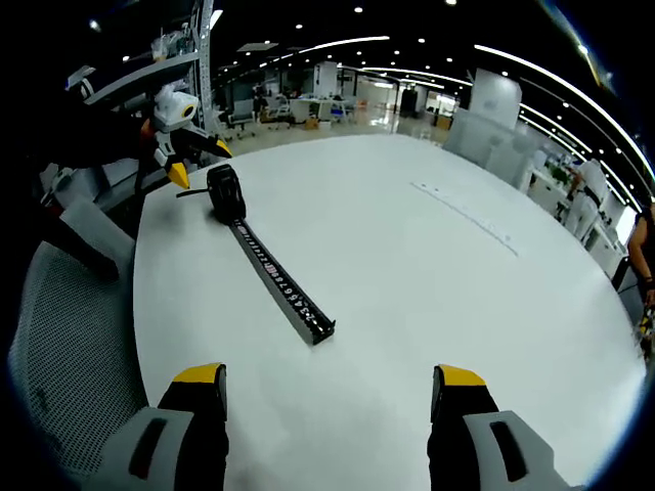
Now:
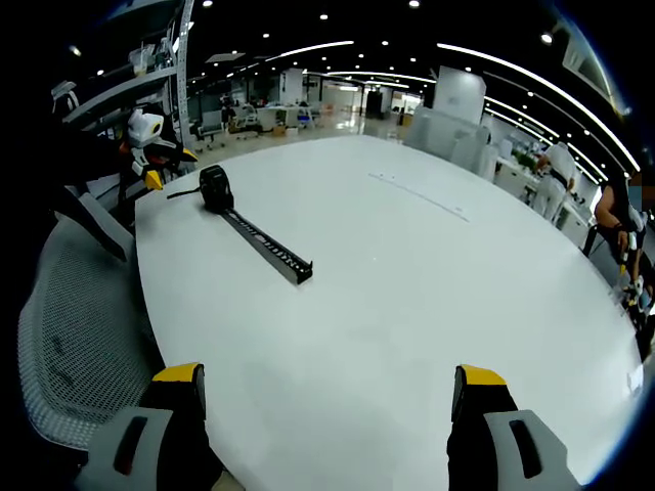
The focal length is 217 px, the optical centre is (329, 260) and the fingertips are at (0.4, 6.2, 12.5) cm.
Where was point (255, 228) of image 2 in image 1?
[266, 249]
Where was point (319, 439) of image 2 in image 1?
out of view
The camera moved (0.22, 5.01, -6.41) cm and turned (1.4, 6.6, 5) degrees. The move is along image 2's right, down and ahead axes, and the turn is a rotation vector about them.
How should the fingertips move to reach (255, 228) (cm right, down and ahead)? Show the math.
In image 1: (266, 249)
Lens distortion: small
With the camera's turn undone = (266, 249) rotated by (-1.4, -6.6, -5) degrees = (237, 261)
Parallax in y = 261 - 228 = 33 px
Pixels from centre = 261 - 260 = 1 px
Depth = (focal length × move down - pixels from centre × move ahead) / parallax = (217 × 5.01 - 1 × (-6.41)) / 33 = (1087.17 - (-6.41)) / 33 = 1093.58 / 33 = 33.1 cm
Right of the camera ≈ -11.9 cm
Down from the camera ≈ -5.2 cm
Offset = (right, down, depth) - fingertips = (-11.9, -5.2, 33.1) - (0.4, 6.2, 12.5) = (-12.3, -11.4, 20.6) cm
Between the fingers? no
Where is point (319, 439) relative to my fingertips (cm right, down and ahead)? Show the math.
In image 1: out of view, so can't triangulate
Depth ≈ 13.8 cm
Right of the camera ≈ -0.8 cm
Down from the camera ≈ 15.1 cm
Offset = (right, down, depth) - fingertips = (-0.8, 15.1, 13.8) - (0.4, 6.2, 12.5) = (-1.2, 8.9, 1.3) cm
Between the fingers? no
